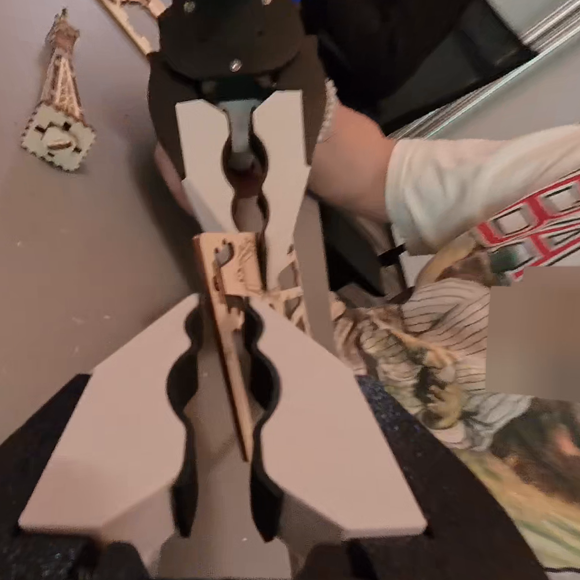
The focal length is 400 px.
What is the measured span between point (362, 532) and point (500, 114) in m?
3.911

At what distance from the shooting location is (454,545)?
0.062 m

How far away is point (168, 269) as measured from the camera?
22.6 centimetres

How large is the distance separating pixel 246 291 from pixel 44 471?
0.406 feet

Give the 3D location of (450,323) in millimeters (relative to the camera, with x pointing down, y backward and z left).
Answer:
(33, -388, -140)

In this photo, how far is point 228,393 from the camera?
147 millimetres

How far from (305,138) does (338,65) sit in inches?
34.82

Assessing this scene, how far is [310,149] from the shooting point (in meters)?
0.214

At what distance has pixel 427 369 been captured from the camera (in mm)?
361

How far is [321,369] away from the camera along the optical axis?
9.9 centimetres

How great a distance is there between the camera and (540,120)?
3.316 meters

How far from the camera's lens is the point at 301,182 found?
0.209 m

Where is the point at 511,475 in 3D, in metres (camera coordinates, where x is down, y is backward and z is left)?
(0.130, -0.291, -0.150)

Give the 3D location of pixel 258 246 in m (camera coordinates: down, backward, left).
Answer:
(-0.021, -0.205, 0.018)

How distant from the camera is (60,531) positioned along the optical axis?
2.12 inches
